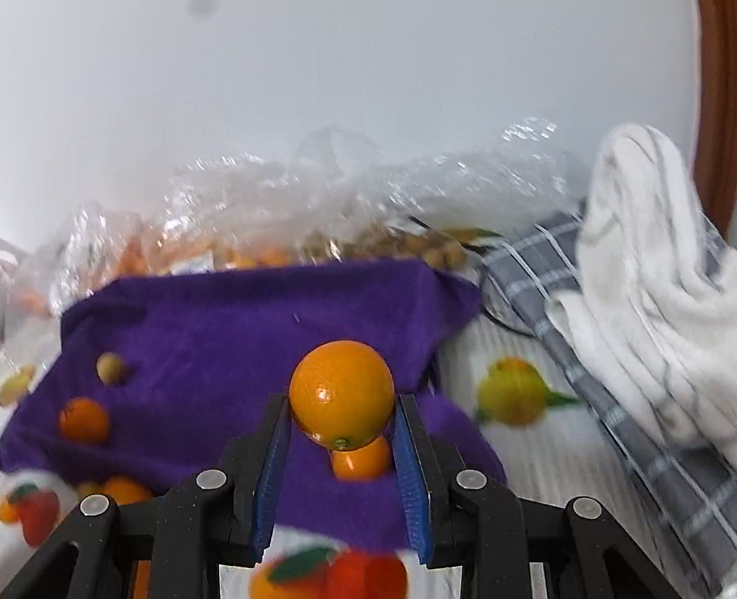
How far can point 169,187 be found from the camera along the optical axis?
15.12 inches

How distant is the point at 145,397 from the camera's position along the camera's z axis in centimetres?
27.2

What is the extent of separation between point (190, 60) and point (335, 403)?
42.4 cm

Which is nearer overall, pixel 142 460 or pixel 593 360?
pixel 142 460

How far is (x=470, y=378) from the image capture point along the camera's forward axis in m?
0.268

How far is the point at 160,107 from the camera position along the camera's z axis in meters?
0.376

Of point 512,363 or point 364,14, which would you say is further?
point 364,14

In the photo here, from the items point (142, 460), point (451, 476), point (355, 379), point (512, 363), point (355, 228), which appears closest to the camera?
point (451, 476)

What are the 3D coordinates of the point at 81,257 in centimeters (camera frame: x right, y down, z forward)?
(-34.1, -5.2, 37.4)

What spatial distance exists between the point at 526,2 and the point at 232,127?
0.354 meters

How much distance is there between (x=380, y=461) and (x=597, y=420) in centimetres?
14.6

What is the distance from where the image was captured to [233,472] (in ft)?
0.252

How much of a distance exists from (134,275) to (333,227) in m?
0.227

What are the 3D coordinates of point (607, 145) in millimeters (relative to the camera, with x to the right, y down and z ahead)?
(204, -129, 268)

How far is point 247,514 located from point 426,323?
214mm

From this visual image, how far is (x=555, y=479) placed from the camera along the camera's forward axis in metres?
0.194

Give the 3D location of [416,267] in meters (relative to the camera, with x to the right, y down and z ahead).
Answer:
(0.040, -0.026, 0.323)

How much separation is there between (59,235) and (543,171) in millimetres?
539

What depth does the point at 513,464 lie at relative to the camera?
208mm

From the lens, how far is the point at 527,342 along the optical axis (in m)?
0.289

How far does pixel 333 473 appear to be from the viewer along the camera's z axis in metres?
0.200

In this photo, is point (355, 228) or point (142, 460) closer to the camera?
point (142, 460)

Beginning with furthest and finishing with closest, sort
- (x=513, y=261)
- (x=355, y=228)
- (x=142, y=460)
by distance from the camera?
(x=355, y=228)
(x=513, y=261)
(x=142, y=460)
